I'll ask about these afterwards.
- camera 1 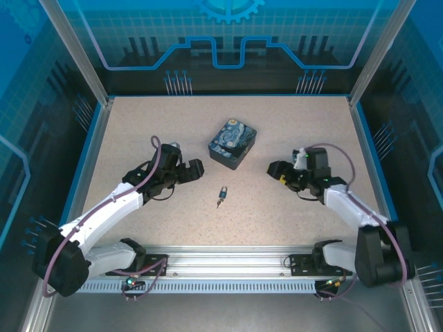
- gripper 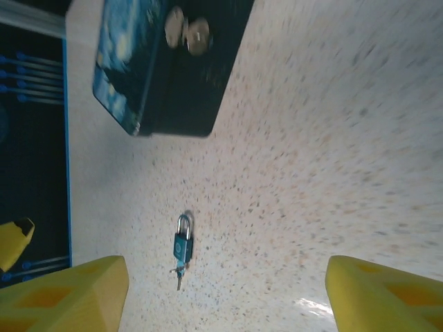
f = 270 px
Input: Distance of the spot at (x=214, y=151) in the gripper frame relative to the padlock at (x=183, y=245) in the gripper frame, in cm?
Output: 10.3 cm
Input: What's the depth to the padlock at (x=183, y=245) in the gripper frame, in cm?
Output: 27.8 cm
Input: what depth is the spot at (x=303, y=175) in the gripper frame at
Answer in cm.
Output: 18.4 cm
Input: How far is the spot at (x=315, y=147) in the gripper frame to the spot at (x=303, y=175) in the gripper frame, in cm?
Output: 2.1 cm
